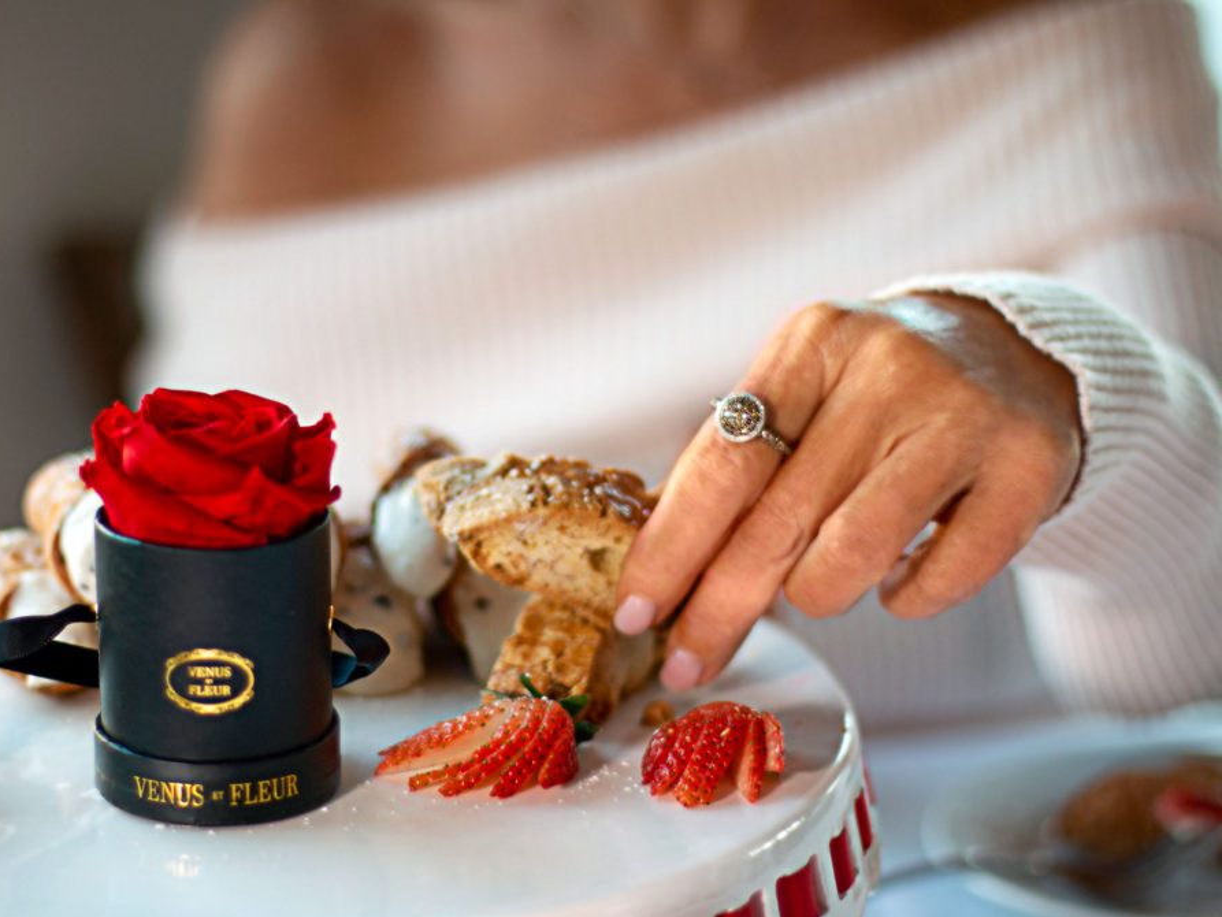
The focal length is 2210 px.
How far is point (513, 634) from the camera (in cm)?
65.8
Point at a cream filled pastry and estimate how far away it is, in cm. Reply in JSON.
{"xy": [14, 591], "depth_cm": 66.7}
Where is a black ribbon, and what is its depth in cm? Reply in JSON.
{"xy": [81, 660], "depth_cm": 61.5}
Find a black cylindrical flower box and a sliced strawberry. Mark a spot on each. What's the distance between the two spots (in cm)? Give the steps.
Black cylindrical flower box: pixel (208, 676), depth: about 57.1 cm
Sliced strawberry: pixel (497, 746), depth: about 60.2 cm
Offset across the image: about 7.7 cm
Depth offset = 60.2 - 57.1 = 3.1 cm
Straight-line distance = sqrt(offset across the image^2 + depth offset^2) = sqrt(7.7^2 + 3.1^2) = 8.3 cm
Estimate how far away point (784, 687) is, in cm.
67.5
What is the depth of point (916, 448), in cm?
64.4
